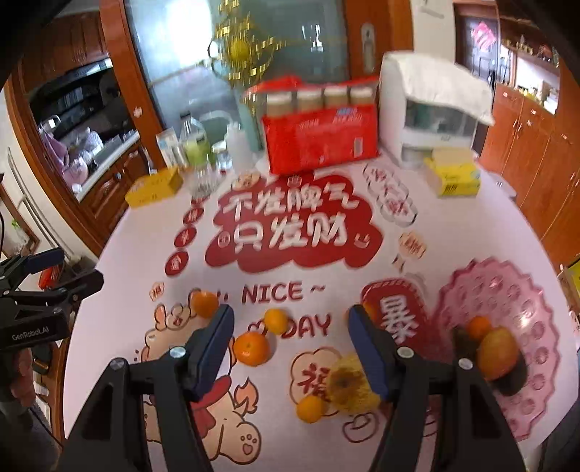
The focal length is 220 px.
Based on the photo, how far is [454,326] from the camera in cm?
20.7

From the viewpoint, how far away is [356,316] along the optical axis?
104mm

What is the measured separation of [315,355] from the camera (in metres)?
0.258

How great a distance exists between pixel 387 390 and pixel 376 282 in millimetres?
266

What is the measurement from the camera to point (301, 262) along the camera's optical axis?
35.2cm

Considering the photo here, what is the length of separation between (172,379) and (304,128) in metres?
0.478

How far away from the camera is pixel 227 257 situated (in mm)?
377

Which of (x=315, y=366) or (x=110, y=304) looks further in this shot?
(x=110, y=304)

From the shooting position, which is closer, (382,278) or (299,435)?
(299,435)

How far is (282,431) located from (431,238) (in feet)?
1.255

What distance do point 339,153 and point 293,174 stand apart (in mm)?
122

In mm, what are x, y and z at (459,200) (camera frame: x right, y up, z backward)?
(387, 114, -392)

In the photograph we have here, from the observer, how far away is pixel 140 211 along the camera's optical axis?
0.535m

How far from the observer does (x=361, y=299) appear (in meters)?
0.297

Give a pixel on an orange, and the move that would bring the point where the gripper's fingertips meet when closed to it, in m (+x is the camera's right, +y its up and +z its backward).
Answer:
(251, 347), offset (-0.047, -0.079, -0.114)

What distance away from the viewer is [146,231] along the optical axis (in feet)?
1.531

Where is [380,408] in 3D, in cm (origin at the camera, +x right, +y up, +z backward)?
(10.8, -19.0, -20.0)
